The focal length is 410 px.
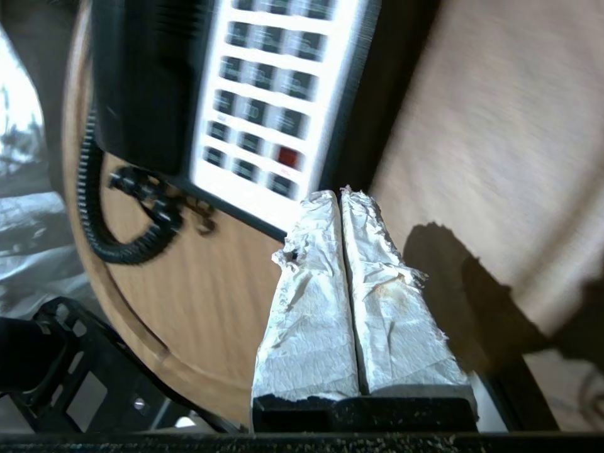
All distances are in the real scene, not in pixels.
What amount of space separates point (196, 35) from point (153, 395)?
38.4 cm

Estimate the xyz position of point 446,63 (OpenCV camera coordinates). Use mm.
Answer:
(58, -65, 162)

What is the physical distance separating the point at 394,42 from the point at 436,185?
5.8cm

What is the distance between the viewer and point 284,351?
75 millimetres

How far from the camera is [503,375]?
0.148 m

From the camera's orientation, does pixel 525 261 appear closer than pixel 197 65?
Yes

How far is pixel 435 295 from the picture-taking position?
6.47 inches

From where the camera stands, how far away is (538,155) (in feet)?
0.471

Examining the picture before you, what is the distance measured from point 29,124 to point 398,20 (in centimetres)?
48.4

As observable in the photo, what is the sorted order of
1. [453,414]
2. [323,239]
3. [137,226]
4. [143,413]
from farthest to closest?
[143,413], [137,226], [323,239], [453,414]

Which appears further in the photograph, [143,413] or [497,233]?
[143,413]

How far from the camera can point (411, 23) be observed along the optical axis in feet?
0.503

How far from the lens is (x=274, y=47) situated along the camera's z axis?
0.165 meters

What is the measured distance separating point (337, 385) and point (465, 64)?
0.139 metres

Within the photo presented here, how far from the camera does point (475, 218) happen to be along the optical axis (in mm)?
155

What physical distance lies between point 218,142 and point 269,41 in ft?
0.167

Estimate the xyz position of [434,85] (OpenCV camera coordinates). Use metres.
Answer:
(0.054, -0.057, 0.165)

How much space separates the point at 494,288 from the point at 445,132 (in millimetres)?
64

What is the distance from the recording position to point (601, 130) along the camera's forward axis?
0.435 ft

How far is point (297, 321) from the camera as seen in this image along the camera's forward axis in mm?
80

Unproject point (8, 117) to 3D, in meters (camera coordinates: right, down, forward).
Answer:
(-0.334, -0.124, 0.458)

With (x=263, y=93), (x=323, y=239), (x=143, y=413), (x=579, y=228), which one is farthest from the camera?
(x=143, y=413)

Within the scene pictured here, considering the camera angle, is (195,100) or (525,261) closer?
(525,261)
